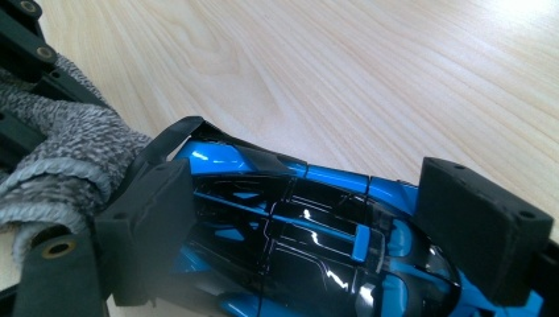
1. Depth to pixel (x=143, y=219), please.
That's 2.4 inches.
2. Please tell me the depth of pixel (x=290, y=219) as seen from the camera.
Close to 3.6 inches.
3. Give me the depth of pixel (x=293, y=303).
Pixel (x=293, y=303) sits about 3.4 inches away.
